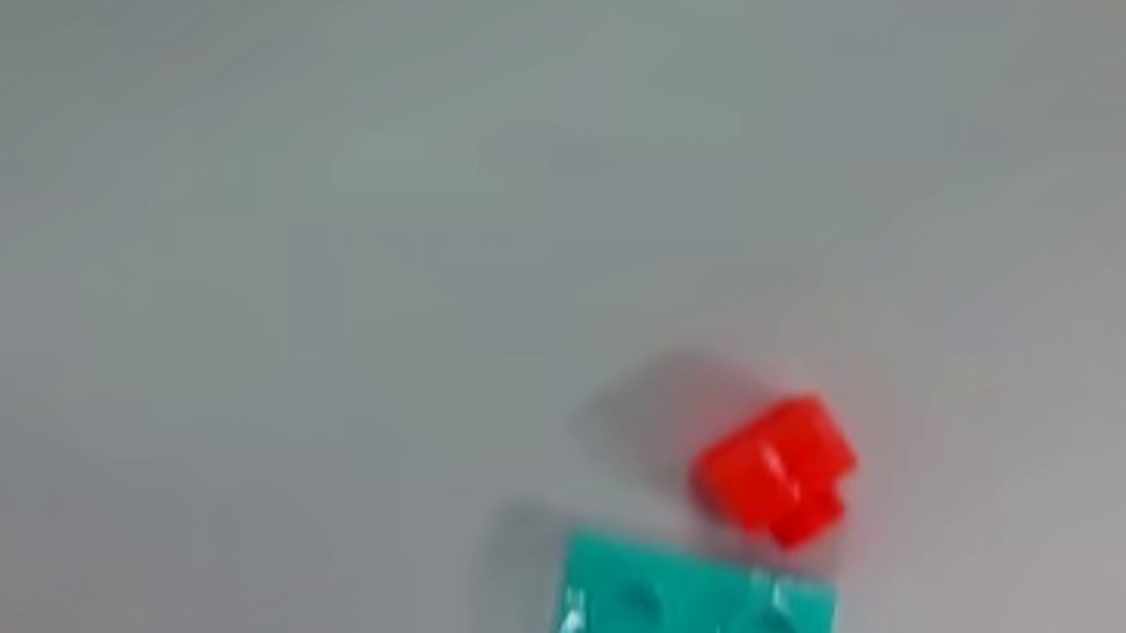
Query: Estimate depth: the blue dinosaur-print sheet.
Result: not in the image
Query: Find the red block. Give the pixel, then the depth in centimeters.
Result: (773, 463), 21.7 centimetres
